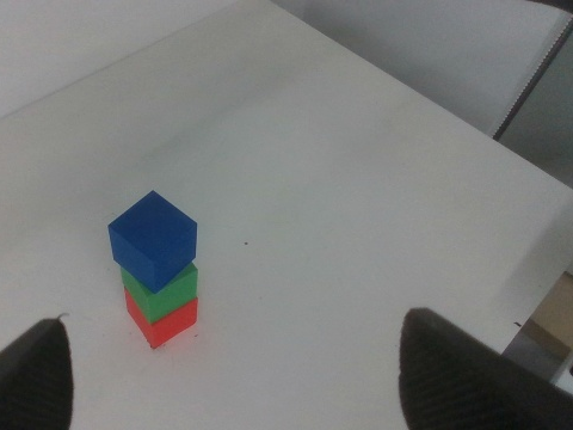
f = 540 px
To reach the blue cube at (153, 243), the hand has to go left.
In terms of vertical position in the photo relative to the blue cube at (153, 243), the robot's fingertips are further down.
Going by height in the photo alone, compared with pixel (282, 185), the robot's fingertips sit lower.
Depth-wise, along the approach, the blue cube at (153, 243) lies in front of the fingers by 27.7 centimeters.
